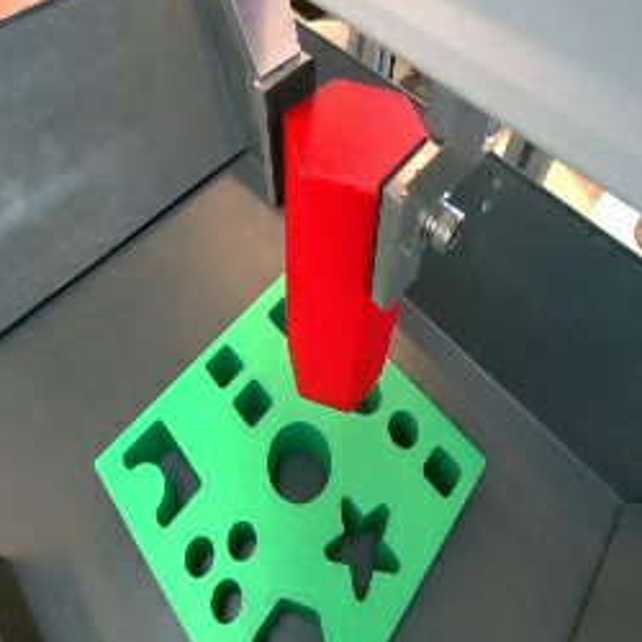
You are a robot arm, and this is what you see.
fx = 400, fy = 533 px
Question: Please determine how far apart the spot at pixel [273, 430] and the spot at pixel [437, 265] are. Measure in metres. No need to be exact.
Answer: about 0.21 metres

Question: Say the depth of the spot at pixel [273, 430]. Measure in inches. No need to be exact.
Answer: about 13 inches

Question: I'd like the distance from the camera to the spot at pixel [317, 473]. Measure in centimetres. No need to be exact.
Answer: about 37 centimetres

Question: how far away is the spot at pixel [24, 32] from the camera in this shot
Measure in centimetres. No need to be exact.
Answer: about 39 centimetres

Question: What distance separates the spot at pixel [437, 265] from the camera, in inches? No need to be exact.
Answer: about 16 inches

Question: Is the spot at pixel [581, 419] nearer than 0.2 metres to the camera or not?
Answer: no

